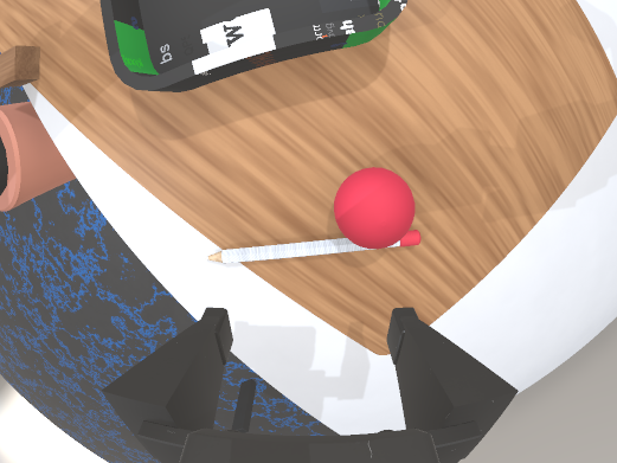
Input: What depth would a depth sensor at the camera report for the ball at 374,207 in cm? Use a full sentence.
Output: From the viewpoint of this photo, the ball at 374,207 is 13.1 cm away.
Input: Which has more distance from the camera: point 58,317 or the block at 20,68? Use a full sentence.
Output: Of the block at 20,68 and point 58,317, the more distant from the viewpoint is point 58,317.
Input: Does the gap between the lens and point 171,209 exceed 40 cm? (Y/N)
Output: N
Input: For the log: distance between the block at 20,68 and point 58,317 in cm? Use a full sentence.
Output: The block at 20,68 and point 58,317 are 193.6 cm apart.
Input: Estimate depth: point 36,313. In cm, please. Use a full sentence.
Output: Along the camera's viewing axis, point 36,313 is 132.9 cm out.
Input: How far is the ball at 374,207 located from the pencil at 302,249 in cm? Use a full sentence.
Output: The Euclidean distance from the ball at 374,207 to the pencil at 302,249 measures 6.0 cm.
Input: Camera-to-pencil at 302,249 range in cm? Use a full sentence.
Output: The pencil at 302,249 is at a depth of 17.6 cm.
